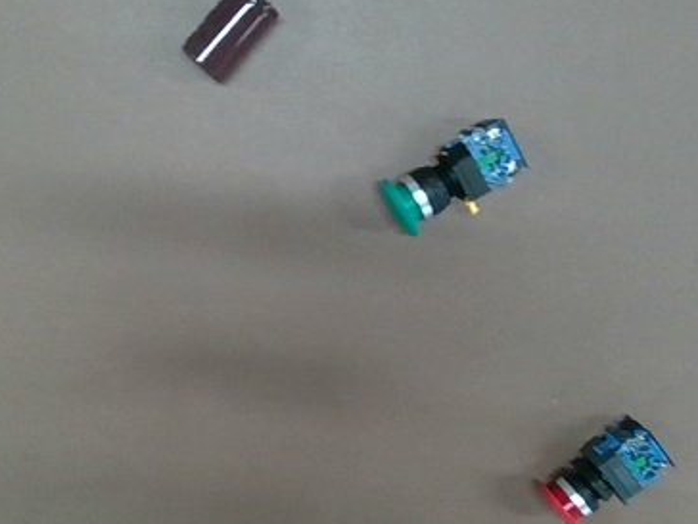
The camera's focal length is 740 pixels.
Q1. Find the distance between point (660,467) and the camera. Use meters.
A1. 0.486

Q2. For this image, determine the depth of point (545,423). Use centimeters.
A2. 50.4

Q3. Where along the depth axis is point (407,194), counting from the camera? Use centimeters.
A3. 43.6

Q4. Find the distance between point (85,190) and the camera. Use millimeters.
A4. 444

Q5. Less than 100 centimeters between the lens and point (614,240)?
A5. yes

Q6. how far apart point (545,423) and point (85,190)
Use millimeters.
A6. 334

